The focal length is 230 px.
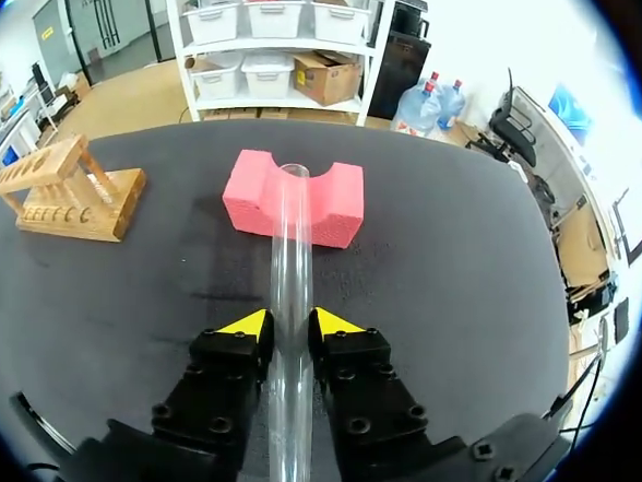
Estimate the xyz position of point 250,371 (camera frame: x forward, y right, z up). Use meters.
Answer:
(0.066, -0.022, -0.044)

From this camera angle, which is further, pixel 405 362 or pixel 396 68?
pixel 396 68

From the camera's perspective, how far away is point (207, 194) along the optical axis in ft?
0.540

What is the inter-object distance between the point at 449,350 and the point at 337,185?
143 mm

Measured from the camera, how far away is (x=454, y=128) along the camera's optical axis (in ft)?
5.533

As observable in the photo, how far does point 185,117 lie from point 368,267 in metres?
1.824

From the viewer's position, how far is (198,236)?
0.148 meters

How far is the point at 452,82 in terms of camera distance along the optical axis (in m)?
1.413

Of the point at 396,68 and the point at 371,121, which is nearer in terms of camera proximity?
the point at 396,68

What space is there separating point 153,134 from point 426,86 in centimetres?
146.8

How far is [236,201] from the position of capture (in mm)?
126

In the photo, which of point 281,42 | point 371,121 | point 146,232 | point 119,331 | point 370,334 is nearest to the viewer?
point 370,334

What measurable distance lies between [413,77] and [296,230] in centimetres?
166.2

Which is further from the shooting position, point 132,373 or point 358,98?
point 358,98

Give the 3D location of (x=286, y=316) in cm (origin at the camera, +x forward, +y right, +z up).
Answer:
(10.3, -1.6, -3.5)

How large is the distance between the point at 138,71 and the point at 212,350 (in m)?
3.820

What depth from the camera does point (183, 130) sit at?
7.70 inches

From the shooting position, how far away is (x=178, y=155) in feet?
0.586

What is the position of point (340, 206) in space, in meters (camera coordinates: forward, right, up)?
(0.130, 0.011, 0.020)

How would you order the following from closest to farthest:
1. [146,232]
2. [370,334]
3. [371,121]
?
1. [370,334]
2. [146,232]
3. [371,121]

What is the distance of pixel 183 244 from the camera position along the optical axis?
143 mm

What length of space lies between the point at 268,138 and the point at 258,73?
1.220 metres

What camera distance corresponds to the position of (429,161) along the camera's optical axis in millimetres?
225
